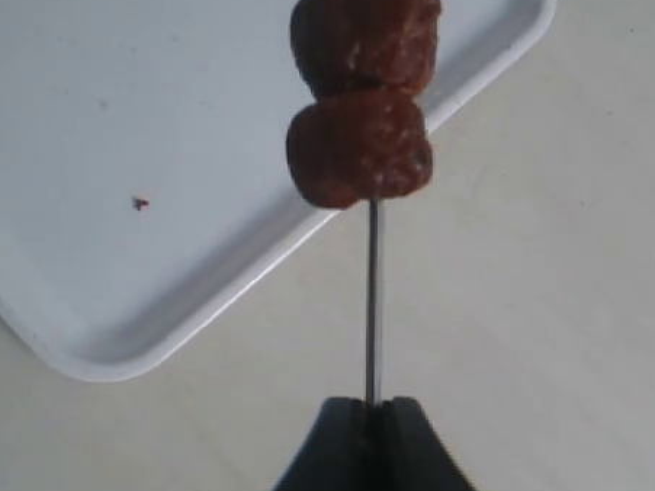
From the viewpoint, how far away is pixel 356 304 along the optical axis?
0.287 metres

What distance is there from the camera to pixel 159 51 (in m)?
0.293

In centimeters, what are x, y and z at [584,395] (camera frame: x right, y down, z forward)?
(10.7, 6.3, 29.2)

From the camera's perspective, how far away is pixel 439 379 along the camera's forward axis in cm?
28.6

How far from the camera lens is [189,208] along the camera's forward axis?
0.285m

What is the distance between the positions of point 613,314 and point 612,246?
30 mm

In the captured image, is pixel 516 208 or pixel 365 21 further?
pixel 516 208

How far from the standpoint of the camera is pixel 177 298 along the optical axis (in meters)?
0.279

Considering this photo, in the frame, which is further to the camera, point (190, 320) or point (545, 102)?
point (545, 102)

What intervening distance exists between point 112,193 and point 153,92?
4.4cm

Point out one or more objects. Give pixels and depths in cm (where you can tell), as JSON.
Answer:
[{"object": "dates", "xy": [360, 76], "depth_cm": 10.6}, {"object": "tray", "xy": [80, 106], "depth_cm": 28.6}, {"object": "skewer", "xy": [371, 295]}]

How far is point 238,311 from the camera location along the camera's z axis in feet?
0.922

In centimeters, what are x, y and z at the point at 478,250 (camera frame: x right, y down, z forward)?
(6.3, 0.2, 29.7)

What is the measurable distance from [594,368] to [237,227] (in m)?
0.159

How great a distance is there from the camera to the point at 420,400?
284 millimetres

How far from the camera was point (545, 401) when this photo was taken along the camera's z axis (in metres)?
0.290

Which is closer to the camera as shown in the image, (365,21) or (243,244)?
(365,21)

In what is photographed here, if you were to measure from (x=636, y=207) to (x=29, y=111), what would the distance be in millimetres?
253
